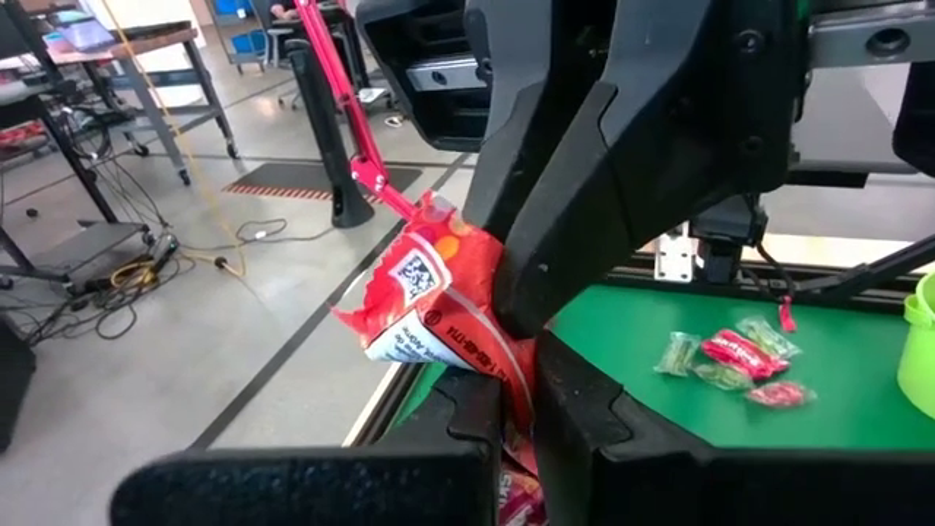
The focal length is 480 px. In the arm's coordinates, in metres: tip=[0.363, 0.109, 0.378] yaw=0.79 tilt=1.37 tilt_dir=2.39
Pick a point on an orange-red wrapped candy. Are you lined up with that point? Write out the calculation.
Orange-red wrapped candy: at (424, 300)
Spot straight below the gripper: (515, 349)
Offset right in the image ≈ -0.015 m
Offset up in the image ≈ -0.013 m (measured in the arm's xy plane; from this camera angle, the point appears above the landing spot)
Image right, in the arm's axes = (cos(yaw), sin(yaw)) = (cos(0.79), sin(0.79)) = (0.704, 0.710)
Image up, in the arm's axes = (-sin(yaw), cos(yaw)) = (-0.710, 0.704)
Move = offset right × image right + offset up × image up = -0.015 × (0.704, 0.710) + (-0.013) × (-0.710, 0.704) = (-0.001, -0.020) m
Goal = tip + move = (0.363, 0.109) + (-0.001, -0.020) = (0.362, 0.089) m
Length of the move = √((-0.001)² + (-0.020)²) = 0.02002 m
Lined up (within 0.02 m)? 0.02002 ≥ 0.02, so no
